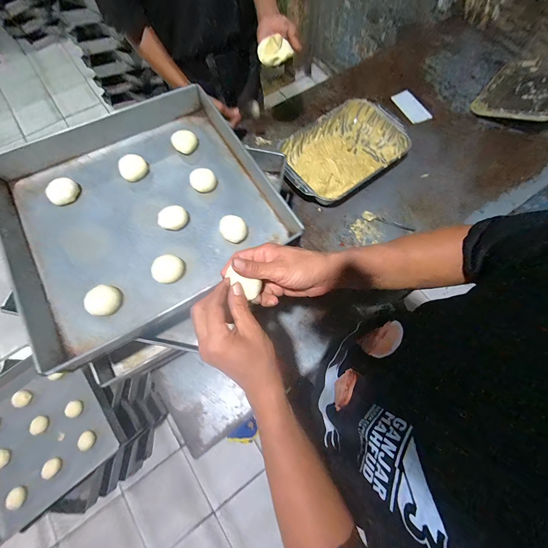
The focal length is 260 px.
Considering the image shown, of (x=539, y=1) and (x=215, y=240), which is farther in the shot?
(x=539, y=1)

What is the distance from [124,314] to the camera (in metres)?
0.452

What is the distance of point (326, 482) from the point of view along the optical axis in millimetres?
294

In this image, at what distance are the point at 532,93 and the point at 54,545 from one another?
256.7 centimetres

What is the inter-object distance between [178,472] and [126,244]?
1206mm

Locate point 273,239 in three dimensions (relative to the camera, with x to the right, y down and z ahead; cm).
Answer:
(-0.1, -6.7, 50.8)

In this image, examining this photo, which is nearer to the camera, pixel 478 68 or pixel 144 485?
pixel 478 68

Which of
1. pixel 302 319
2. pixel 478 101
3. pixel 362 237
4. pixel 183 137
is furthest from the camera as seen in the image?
pixel 478 101

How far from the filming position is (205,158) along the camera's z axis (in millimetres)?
576

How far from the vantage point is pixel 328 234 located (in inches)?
30.49

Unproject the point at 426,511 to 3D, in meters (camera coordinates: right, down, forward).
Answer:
(0.098, 0.152, 0.165)

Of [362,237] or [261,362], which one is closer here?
[261,362]

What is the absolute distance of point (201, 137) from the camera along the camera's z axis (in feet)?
1.951

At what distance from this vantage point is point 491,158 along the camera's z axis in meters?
0.954

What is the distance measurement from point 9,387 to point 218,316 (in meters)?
1.122

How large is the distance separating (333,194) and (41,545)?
185.0 centimetres

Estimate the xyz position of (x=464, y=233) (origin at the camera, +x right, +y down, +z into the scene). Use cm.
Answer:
(25.6, -5.4, 34.6)

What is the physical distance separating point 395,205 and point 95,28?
1.888 m

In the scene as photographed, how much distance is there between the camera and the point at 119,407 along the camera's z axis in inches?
36.90

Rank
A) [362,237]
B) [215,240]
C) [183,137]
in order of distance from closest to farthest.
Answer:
[215,240] → [183,137] → [362,237]

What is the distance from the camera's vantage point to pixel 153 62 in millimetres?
712

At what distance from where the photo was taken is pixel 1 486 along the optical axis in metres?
0.823

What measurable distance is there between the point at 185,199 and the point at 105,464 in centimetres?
97.3
